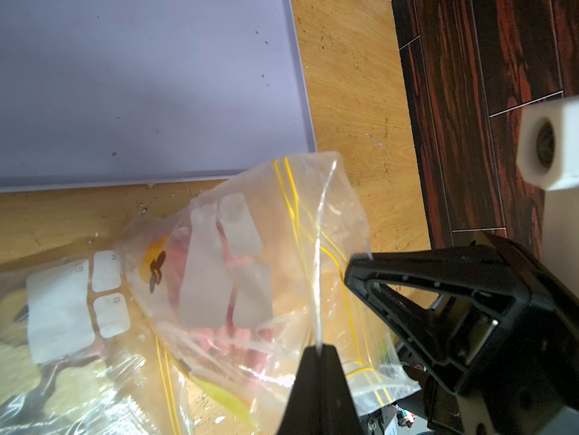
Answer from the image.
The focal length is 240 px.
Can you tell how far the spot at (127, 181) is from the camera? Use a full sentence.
The spot at (127, 181) sits 216 mm from the camera.

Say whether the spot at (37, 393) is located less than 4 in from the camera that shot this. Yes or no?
no

